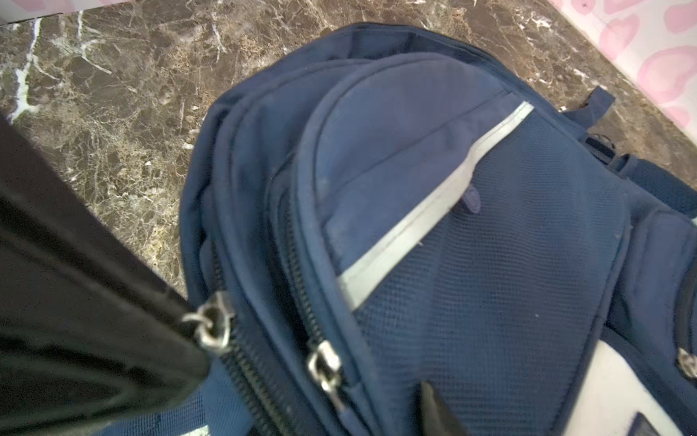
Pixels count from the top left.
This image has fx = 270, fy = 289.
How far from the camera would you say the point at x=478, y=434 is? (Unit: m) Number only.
0.092
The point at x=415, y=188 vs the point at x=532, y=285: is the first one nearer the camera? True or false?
true
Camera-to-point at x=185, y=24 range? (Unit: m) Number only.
0.324
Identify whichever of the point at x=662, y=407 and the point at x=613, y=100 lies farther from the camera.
point at x=613, y=100
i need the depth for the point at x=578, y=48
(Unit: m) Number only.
0.353
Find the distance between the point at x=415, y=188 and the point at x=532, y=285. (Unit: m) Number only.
0.082
